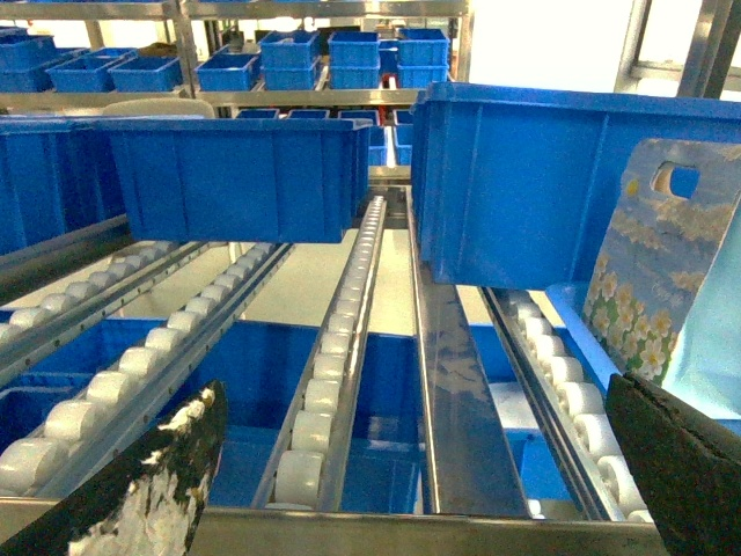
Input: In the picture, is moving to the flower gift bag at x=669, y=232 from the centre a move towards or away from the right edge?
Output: Towards.
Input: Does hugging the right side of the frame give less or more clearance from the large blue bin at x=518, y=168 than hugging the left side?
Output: Less.
